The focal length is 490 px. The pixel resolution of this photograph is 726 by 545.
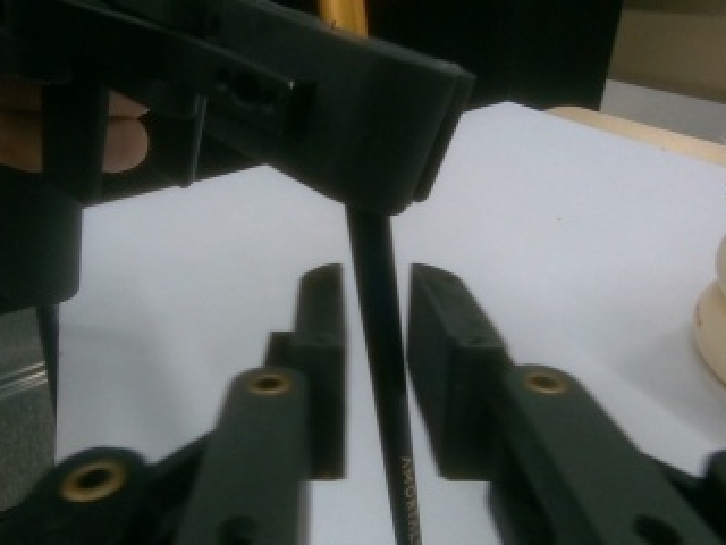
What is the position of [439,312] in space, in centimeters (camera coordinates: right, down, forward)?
(1.3, 0.7, 8.5)

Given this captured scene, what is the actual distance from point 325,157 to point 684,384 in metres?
0.221

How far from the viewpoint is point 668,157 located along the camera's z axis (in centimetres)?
42.9

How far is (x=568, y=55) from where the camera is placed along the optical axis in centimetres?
112.8

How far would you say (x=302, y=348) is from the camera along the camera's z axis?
7.6 centimetres

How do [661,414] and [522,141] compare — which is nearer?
[661,414]

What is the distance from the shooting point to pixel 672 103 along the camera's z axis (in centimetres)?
139.2

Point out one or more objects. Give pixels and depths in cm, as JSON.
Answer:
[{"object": "thin black handle", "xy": [382, 375], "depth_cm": 8.6}]

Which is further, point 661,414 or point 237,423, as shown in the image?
point 661,414

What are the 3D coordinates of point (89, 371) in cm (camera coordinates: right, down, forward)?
(-14.9, 5.4, 25.7)

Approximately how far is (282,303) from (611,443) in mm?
248

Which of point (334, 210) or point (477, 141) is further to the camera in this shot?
point (477, 141)

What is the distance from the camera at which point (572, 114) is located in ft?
1.907

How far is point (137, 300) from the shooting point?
1.003 ft

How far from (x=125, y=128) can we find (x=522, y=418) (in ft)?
0.494

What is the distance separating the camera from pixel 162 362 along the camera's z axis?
26.0 centimetres

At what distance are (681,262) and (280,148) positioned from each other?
302 millimetres

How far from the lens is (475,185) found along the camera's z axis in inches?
16.06
